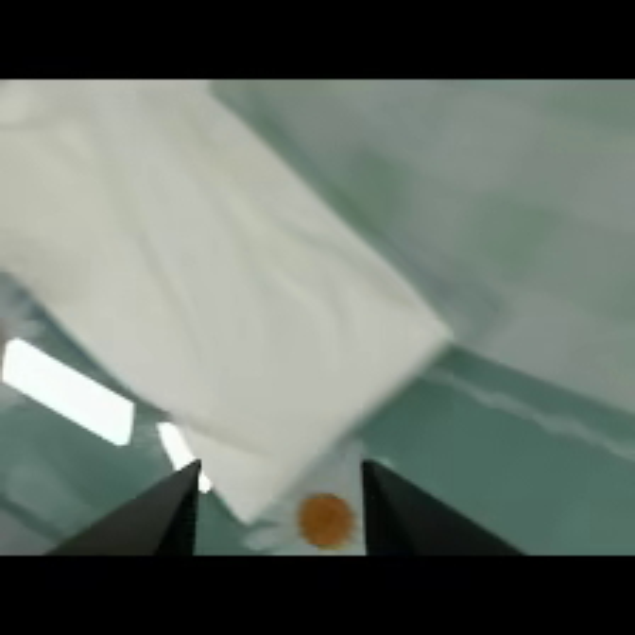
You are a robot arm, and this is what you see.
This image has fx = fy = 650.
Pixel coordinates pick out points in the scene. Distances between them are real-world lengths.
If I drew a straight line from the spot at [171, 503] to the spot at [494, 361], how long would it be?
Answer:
22.5 centimetres.
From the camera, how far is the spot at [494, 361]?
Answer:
33.3 centimetres.
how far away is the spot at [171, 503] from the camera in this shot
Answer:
15.9 centimetres.
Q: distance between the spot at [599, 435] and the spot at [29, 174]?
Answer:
37.9 centimetres.
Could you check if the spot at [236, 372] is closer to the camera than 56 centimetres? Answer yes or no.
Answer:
Yes.
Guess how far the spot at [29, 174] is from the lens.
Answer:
43.6 centimetres.
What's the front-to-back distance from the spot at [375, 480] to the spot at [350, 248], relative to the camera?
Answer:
17.3 centimetres.
